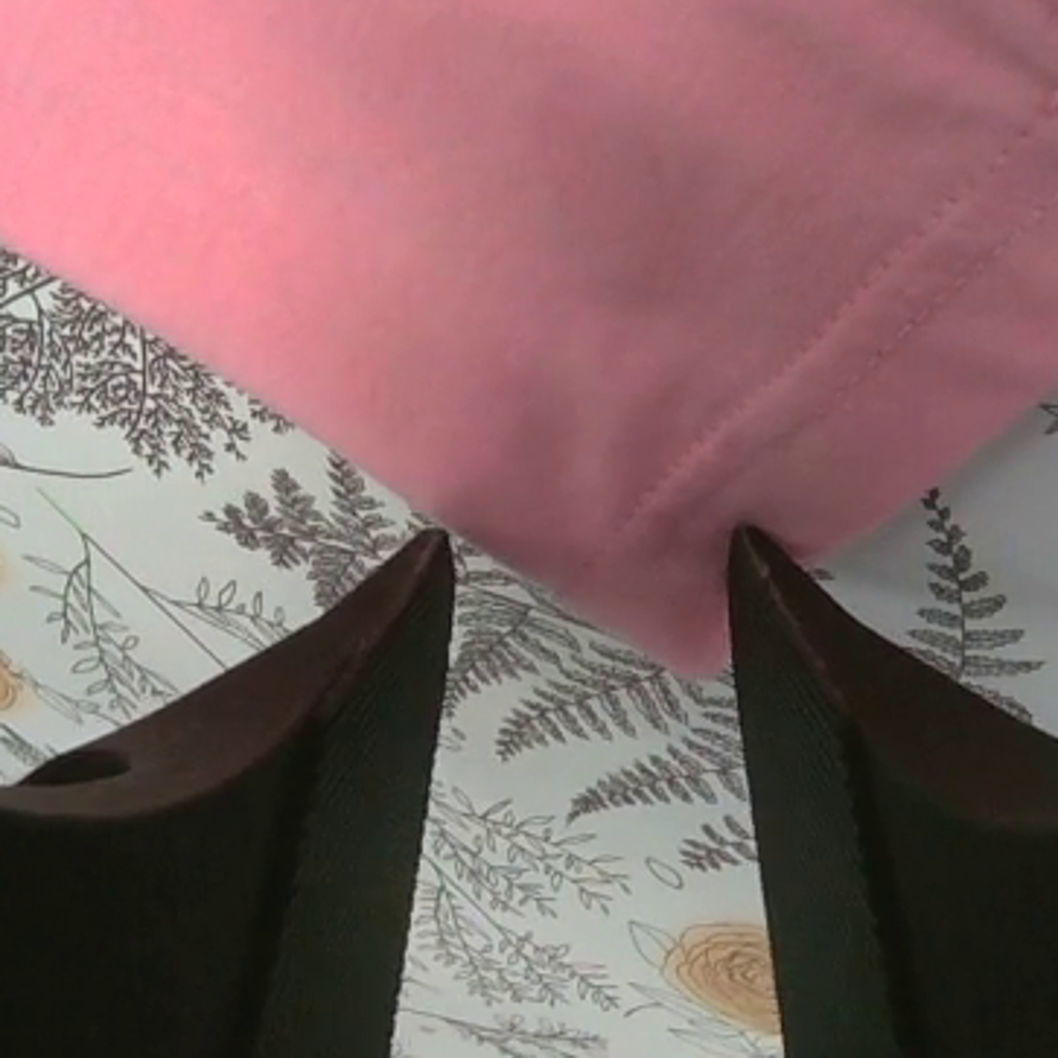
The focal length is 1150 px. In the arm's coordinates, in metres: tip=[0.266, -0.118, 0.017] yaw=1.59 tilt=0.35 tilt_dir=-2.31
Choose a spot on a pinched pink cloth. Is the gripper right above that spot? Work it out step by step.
Pinched pink cloth: at (651, 109)
Spot straight below the gripper: (587, 553)
Error right in the image ≈ 0.006 m
Error up in the image ≈ 0.061 m
Image right, in the arm's axes = (cos(yaw), sin(yaw)) = (cos(1.59), sin(1.59)) = (-0.019, 1.000)
Image up, in the arm's axes = (-sin(yaw), cos(yaw)) = (-1.000, -0.019)
Move = error right × image right + error up × image up = 0.006 × (-0.019, 1.000) + 0.061 × (-1.000, -0.019) = (-0.061, 0.005) m
Target = tip + move = (0.266, -0.118) + (-0.061, 0.005) = (0.205, -0.113) m
Distance to move = √((-0.061)² + 0.005²) = 0.061 m
Lined up (within 0.02 m)? 0.061 ≥ 0.02, so no
